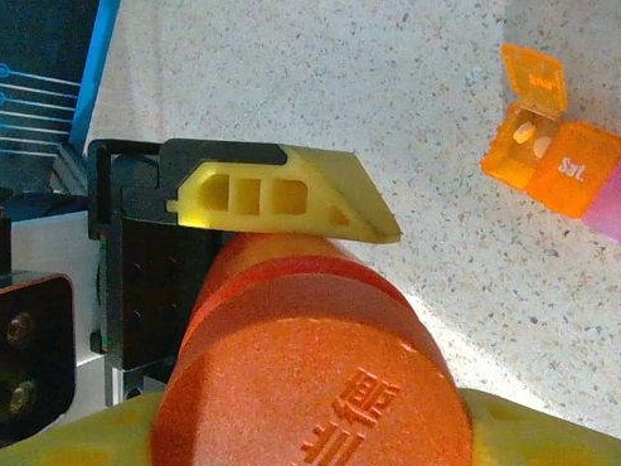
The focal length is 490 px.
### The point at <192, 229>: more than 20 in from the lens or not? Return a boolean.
false

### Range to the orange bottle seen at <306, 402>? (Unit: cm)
7 cm.

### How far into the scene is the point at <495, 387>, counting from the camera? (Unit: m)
That's 0.27 m.

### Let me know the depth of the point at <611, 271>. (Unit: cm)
23 cm.

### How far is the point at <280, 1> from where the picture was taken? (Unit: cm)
Looks like 39 cm.

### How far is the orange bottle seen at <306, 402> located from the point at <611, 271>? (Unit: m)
0.22 m or so.

